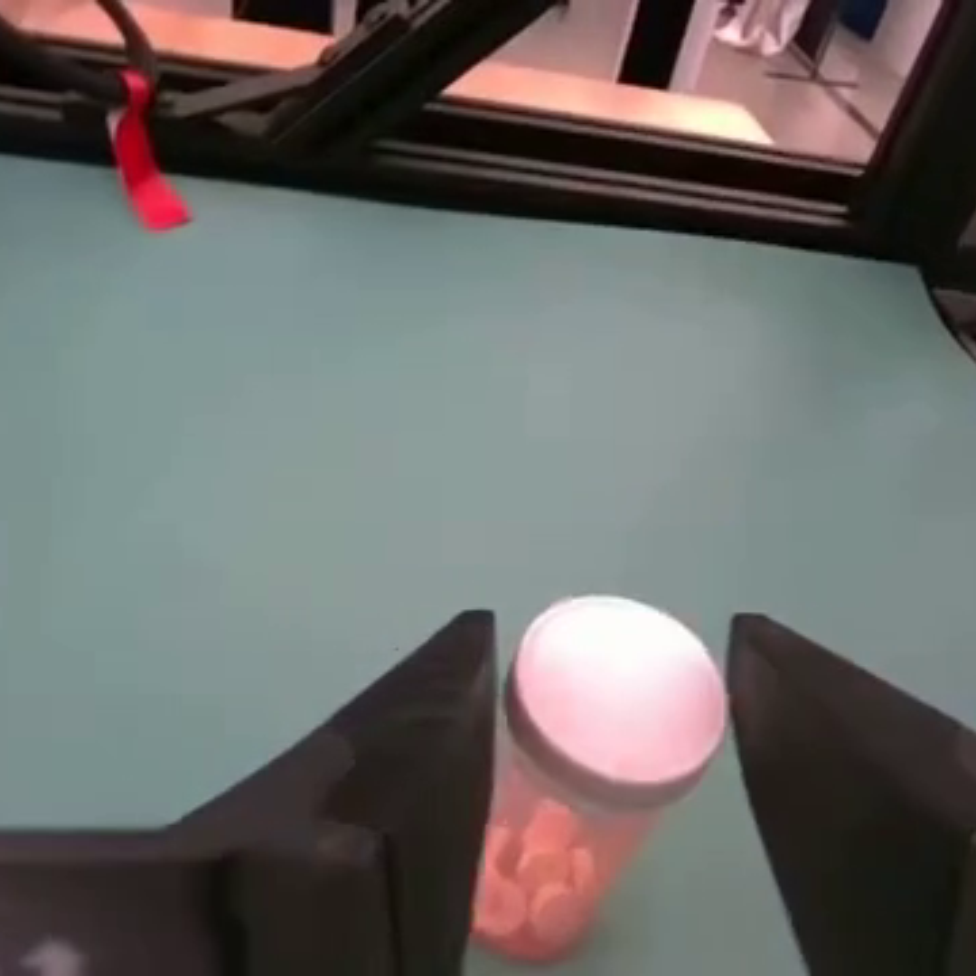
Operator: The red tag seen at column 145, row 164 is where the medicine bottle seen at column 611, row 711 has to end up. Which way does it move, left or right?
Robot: Left
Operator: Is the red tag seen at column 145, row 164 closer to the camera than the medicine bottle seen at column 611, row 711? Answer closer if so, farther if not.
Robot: Farther
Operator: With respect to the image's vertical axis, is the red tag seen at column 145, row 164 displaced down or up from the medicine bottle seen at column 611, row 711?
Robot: Up
